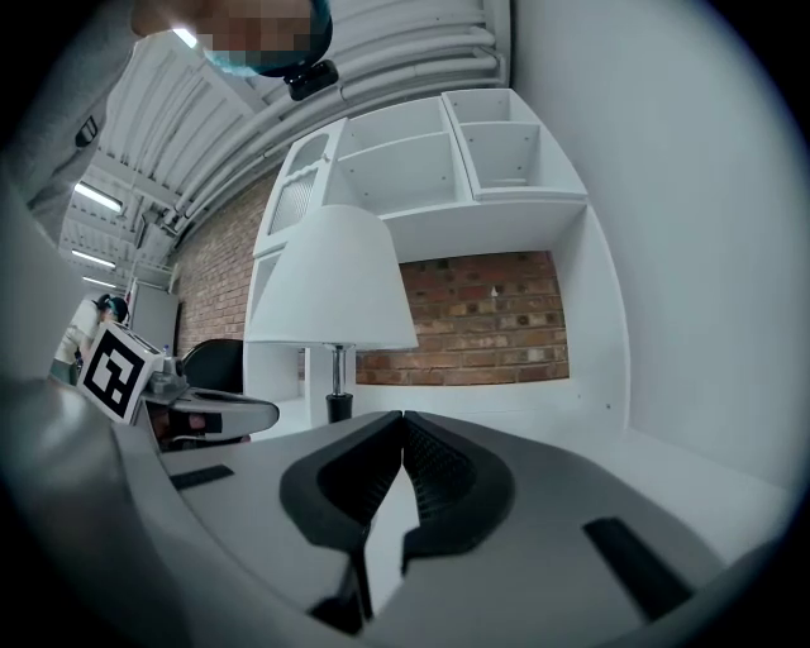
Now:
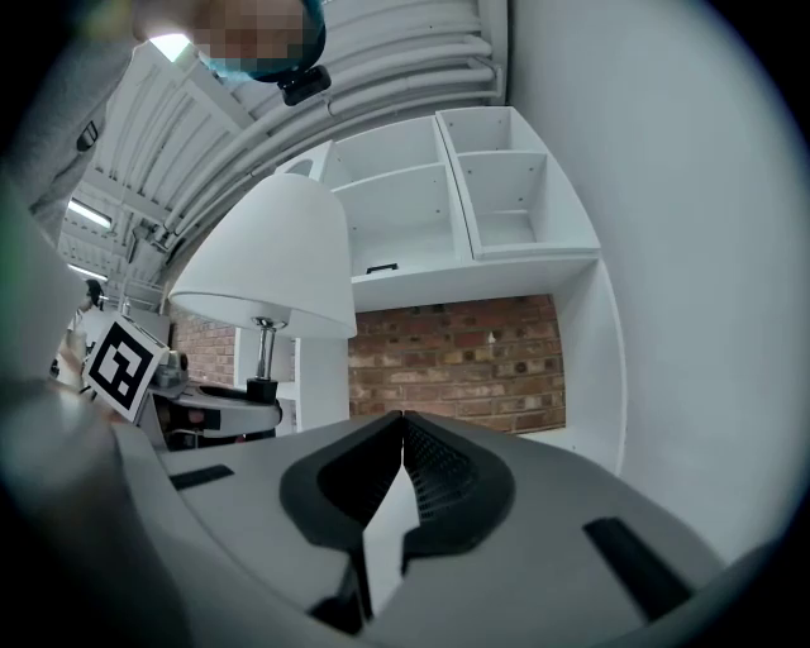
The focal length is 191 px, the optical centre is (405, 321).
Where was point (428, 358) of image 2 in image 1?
[433, 311]
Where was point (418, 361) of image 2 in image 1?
[423, 314]
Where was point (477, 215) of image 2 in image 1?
[480, 183]
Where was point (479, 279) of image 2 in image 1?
[479, 223]
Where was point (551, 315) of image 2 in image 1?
[550, 273]
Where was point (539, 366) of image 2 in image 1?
[541, 319]
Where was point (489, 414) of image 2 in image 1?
[492, 365]
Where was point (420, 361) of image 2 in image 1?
[425, 314]
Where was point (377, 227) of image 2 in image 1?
[387, 192]
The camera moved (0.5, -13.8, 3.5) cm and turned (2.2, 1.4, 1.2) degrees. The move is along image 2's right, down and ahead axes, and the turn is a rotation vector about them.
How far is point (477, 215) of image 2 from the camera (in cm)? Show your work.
Same point in image 1: (480, 183)
Lens distortion: too large to triangulate
Depth by eye ≈ 62.0 cm
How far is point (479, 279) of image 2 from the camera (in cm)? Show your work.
Same point in image 1: (479, 223)
Lens distortion: too large to triangulate
Depth by eye ≈ 41.8 cm
